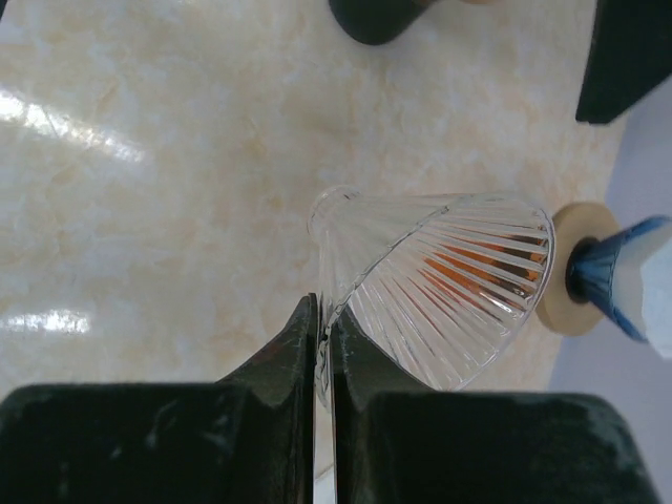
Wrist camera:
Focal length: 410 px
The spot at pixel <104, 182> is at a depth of 29.2 cm.
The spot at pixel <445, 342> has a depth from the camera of 16.9 cm.
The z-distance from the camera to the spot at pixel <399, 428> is 3.2 cm.
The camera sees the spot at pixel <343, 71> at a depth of 37.5 cm.
